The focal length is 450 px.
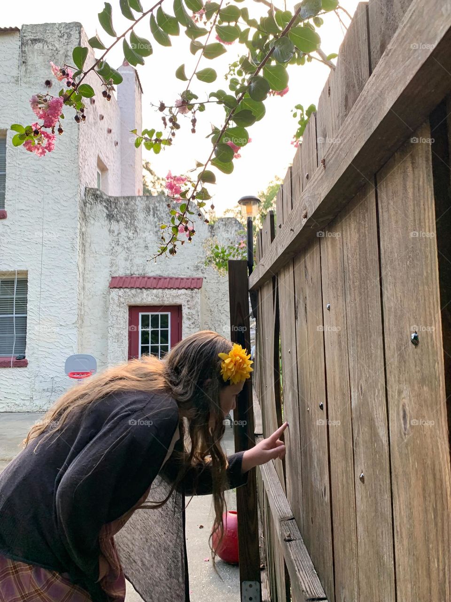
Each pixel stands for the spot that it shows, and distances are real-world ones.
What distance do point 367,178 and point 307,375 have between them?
74cm

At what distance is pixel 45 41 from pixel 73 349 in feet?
18.7

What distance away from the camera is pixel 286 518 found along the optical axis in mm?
1670

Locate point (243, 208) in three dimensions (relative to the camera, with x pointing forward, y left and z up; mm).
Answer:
(4492, -176, 920)

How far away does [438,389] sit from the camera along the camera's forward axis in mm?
529

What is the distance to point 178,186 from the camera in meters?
2.87

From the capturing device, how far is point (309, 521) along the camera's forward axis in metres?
1.38

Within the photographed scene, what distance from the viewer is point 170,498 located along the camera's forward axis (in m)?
1.85

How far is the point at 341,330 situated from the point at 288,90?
151 cm

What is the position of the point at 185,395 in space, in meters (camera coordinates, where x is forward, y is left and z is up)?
(1.55, 0.14, -0.32)

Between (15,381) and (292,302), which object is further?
(15,381)

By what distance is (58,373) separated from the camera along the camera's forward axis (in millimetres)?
8070

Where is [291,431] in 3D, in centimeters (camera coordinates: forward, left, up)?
(170, -25, -49)

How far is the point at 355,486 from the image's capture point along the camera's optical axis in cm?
89

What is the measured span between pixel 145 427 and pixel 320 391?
0.51 metres

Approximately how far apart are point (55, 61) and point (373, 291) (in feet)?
30.7

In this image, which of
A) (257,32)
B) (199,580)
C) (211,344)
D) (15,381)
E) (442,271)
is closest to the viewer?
(442,271)

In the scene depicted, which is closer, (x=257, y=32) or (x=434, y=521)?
(x=434, y=521)

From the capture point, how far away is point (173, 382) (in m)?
1.64

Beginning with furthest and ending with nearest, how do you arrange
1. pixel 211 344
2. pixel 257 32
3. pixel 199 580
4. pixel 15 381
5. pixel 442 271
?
pixel 15 381 → pixel 199 580 → pixel 211 344 → pixel 257 32 → pixel 442 271

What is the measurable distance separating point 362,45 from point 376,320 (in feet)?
1.42

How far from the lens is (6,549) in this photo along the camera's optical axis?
142cm
